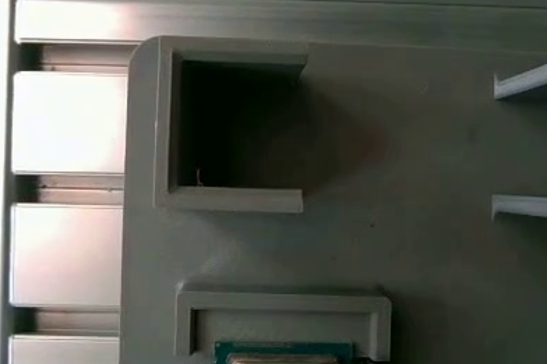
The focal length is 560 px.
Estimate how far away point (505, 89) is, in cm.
15.6
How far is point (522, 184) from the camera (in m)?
0.16
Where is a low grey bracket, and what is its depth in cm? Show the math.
Pixel: (251, 310)
Opposite edges: (176, 318), (390, 324)
Span in the image = √((390 - 176)² + (324 - 318)²) = 214 px
Real span ≈ 5.8 cm
Depth = focal length × real span / span in the image = 560 × 5.8 / 214 = 15.2 cm
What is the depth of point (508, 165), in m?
0.16
